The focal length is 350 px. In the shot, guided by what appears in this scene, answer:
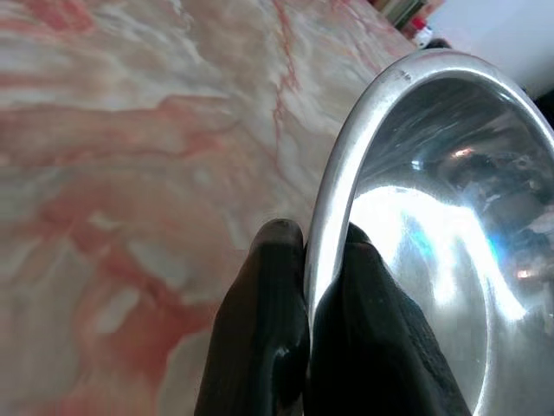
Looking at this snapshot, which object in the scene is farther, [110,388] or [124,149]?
[124,149]

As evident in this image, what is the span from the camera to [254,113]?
0.989 ft

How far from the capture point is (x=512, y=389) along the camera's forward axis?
15.6 cm

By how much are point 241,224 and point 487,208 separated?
0.14 meters

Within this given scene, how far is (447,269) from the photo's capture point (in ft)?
0.53

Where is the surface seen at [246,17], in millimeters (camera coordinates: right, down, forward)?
(-37, -214, 390)

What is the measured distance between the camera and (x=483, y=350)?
0.16m

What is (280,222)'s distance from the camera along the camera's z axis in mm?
85

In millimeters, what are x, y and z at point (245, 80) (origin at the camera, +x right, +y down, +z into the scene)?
(-31, -118, 321)

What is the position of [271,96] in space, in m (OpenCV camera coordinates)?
(-0.008, -0.106, 0.330)

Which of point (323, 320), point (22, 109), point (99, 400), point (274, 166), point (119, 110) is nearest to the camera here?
point (323, 320)

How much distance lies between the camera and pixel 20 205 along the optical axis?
16.5cm

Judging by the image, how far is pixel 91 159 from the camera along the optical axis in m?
0.20

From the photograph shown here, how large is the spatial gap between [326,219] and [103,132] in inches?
7.35

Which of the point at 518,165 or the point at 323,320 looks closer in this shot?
the point at 323,320

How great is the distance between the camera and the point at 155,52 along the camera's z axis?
274 millimetres

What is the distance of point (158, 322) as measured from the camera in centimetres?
17.0

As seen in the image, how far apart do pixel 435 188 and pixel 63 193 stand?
181 mm

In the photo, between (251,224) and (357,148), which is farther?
(251,224)

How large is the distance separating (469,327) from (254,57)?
30.3cm

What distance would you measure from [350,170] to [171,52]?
0.26m

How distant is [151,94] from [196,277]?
138mm

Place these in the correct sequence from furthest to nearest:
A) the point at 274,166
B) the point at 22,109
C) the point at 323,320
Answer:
the point at 274,166 > the point at 22,109 > the point at 323,320
